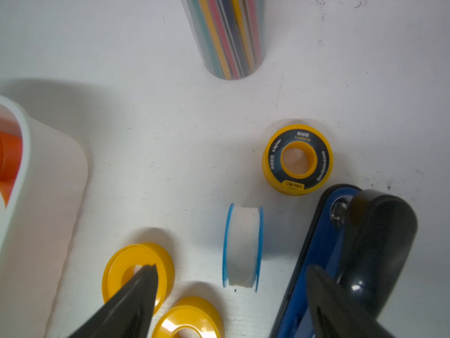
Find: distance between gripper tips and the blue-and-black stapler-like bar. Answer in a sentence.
Measured at the fingertips, my distance to the blue-and-black stapler-like bar is 85 millimetres.
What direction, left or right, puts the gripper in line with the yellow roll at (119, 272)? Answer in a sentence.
Horizontally, the yellow roll at (119, 272) is offset from the gripper to the left.
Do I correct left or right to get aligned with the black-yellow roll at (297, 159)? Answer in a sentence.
With respect to the fingers, the black-yellow roll at (297, 159) is located on the right.
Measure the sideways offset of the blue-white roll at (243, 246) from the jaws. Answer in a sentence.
To line the gripper up with the blue-white roll at (243, 246), it needs to move 9 millimetres right.
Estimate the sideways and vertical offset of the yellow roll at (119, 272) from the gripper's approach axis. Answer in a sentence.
The alignment correction needed for the yellow roll at (119, 272) in the gripper's own frame is 91 millimetres left and 55 millimetres down.
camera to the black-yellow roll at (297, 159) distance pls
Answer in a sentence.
As far as I can tell, the black-yellow roll at (297, 159) is 168 millimetres from the camera.
